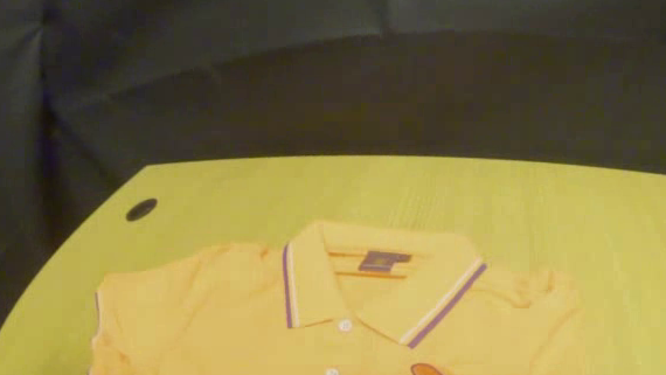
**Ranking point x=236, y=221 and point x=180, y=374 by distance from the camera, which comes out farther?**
That would be point x=236, y=221.

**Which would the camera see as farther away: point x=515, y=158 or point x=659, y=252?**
Point x=515, y=158.

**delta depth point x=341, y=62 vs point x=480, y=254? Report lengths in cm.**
Around 17.6 cm deeper.

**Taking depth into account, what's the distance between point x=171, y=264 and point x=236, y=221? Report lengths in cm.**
Roughly 9.3 cm.

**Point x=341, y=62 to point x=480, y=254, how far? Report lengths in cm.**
Close to 32.7 cm.

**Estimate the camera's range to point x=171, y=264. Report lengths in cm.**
About 36.5 cm.

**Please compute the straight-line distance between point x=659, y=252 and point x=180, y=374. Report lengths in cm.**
I'd say 42.7 cm.

